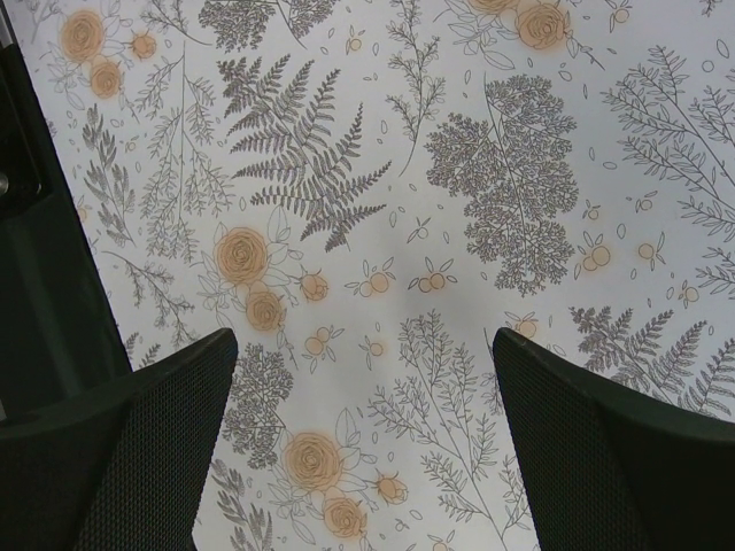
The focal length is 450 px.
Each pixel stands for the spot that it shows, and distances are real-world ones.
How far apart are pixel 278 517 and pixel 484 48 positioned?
0.333m

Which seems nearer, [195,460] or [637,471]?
[637,471]

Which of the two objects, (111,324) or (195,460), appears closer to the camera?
(195,460)

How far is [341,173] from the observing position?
0.967 ft

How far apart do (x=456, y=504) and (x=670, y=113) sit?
0.863 ft

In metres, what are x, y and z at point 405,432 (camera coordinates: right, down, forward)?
(0.024, 0.096, 0.286)

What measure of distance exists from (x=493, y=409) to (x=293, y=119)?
0.227 metres

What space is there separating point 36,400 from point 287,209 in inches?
10.04

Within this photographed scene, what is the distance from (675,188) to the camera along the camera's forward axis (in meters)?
0.252

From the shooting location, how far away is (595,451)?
3.26 inches

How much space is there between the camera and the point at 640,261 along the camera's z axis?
25.6cm

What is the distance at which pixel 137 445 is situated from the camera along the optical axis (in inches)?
3.39

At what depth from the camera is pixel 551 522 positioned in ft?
0.338

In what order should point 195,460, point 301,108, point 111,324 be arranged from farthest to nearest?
point 111,324, point 301,108, point 195,460

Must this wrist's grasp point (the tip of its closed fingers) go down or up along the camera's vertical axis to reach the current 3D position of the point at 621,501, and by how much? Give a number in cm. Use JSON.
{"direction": "down", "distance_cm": 1.7}

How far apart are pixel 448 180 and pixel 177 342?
0.219 metres

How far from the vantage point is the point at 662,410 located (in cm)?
8.2

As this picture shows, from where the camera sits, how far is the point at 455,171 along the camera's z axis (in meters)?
0.279

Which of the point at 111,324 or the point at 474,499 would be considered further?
the point at 111,324

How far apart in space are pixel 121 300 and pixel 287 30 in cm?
22.7

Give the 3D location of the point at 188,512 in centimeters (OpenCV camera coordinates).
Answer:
(-4.4, 5.7, 11.0)

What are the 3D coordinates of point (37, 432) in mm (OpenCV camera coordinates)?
(-48, 22, 65)

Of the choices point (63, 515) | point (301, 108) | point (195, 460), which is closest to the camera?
point (63, 515)

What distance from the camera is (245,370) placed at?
1.019 ft

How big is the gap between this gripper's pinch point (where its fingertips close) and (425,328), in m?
0.140

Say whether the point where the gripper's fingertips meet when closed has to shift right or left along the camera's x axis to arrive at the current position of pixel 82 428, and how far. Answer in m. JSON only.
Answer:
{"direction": "left", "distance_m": 0.044}

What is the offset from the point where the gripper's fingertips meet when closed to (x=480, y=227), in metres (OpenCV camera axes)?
(0.070, -0.051, 0.127)
